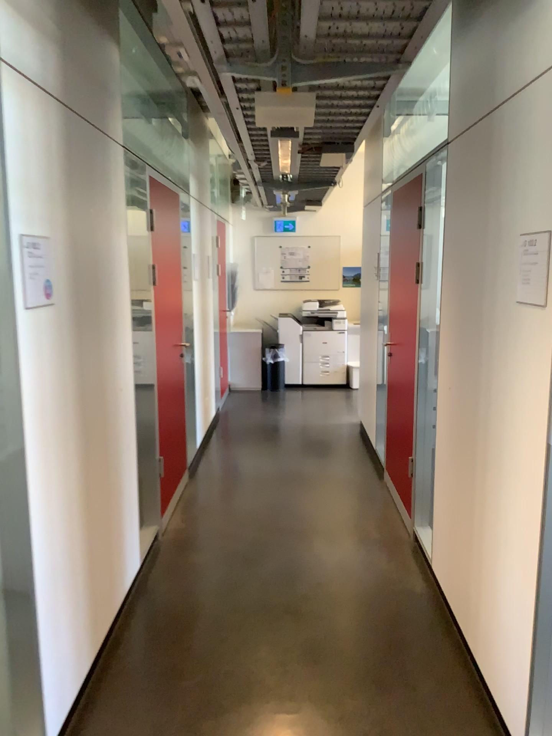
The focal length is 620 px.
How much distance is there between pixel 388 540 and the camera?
11.8 ft

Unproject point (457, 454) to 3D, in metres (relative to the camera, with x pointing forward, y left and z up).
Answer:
(2.68, -0.79, -0.41)

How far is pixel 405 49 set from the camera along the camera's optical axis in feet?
6.66

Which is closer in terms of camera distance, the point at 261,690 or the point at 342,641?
the point at 261,690

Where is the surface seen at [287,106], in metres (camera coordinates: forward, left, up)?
(2.67, -0.06, 1.10)

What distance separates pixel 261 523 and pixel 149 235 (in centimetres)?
187

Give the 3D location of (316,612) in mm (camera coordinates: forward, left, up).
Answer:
(2854, -192, -1171)

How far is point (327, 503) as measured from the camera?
13.7 ft

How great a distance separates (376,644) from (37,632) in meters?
1.43

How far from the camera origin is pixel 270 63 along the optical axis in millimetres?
2154

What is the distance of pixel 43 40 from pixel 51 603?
1763 millimetres

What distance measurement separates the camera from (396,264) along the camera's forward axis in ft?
11.9

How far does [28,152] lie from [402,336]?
2440 millimetres

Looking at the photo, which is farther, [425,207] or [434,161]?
[425,207]

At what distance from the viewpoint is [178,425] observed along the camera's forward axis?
12.2 ft

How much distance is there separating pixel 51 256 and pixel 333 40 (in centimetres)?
115

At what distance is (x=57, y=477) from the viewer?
2.03 meters

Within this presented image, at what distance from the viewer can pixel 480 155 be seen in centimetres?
232

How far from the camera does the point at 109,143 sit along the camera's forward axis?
8.50 ft

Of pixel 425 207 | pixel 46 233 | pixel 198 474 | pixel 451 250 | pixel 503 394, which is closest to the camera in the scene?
pixel 46 233

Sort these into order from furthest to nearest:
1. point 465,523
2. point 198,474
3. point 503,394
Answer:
1. point 198,474
2. point 465,523
3. point 503,394

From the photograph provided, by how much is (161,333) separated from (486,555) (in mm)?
2079

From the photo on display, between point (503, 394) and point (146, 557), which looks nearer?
point (503, 394)
